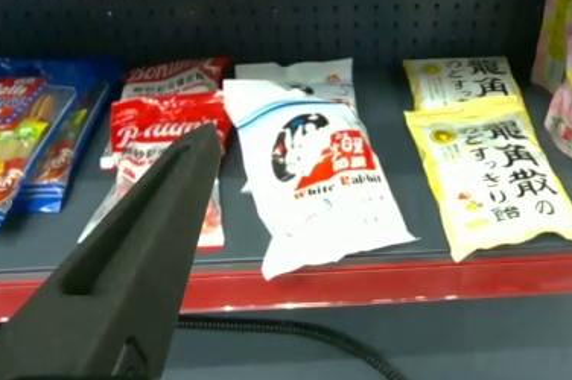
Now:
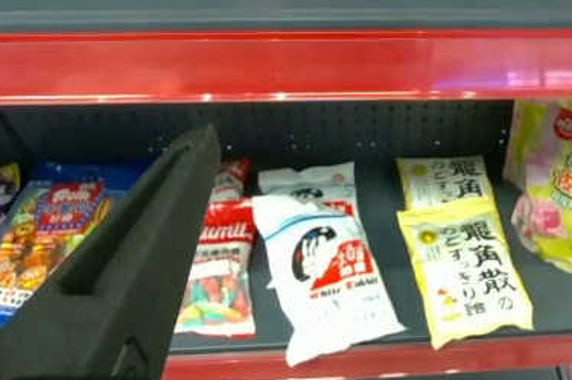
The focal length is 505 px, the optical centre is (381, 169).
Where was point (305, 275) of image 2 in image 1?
[288, 174]
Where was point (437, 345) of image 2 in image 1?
[457, 258]
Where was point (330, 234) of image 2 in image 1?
[321, 122]
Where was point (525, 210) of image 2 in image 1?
[565, 103]
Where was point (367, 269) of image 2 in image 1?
[368, 165]
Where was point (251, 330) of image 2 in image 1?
[220, 242]
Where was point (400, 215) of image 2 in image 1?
[408, 115]
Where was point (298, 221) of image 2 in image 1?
[281, 106]
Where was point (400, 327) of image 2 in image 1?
[410, 237]
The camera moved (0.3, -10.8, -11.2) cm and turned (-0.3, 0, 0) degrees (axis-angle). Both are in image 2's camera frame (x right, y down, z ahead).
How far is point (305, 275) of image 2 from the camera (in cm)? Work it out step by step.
Match in image 1: (288, 174)
Lens distortion: small
Corrected for the turn = (288, 174) rotated by (0.3, 0, 0) degrees = (288, 171)
Parallax in y = 171 - 275 = -104 px
Pixels from centre = 171 - 169 = 2 px
Depth = (focal length * move down - pixels from centre * move ahead) / parallax = (505 * (-10.8) - 2 * (-11.2)) / (-104) = (-5454 - (-22.4)) / (-104) = -5431.6 / (-104) = 52.2 cm
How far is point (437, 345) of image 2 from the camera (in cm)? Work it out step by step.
Match in image 1: (457, 258)
Lens distortion: small
Corrected for the turn = (457, 258) rotated by (0.3, 0, 0) degrees = (457, 255)
Parallax in y = 255 - 345 = -90 px
Pixels from centre = 255 - 169 = 86 px
Depth = (focal length * move down - pixels from centre * move ahead) / parallax = (505 * (-10.8) - 86 * (-11.2)) / (-90) = (-5454 - (-963.2)) / (-90) = -4490.8 / (-90) = 49.9 cm
